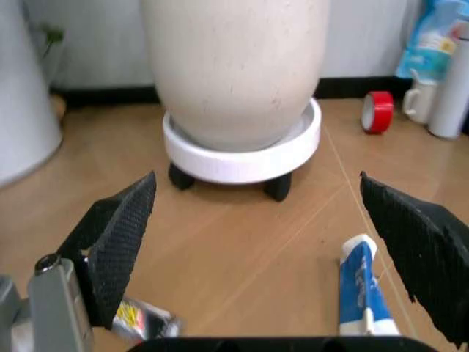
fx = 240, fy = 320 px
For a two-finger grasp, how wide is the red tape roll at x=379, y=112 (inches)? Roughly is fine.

3 inches.

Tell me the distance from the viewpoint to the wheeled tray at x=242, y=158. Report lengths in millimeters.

452 millimeters.

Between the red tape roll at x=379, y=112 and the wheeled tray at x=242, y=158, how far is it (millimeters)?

454 millimeters.

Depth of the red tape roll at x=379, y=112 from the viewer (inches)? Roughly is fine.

26 inches.

